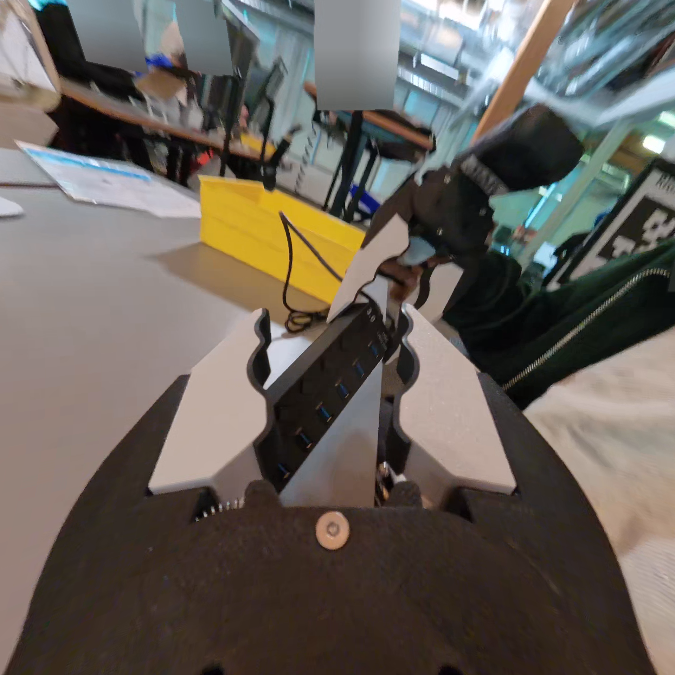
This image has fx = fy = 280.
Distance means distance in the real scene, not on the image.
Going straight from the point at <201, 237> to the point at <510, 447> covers 0.548 m.
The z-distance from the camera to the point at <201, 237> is 0.495 m.
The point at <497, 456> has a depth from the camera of 0.067 m.
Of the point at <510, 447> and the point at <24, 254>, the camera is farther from the point at <24, 254>.
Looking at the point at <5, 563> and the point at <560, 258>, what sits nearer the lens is the point at <5, 563>.
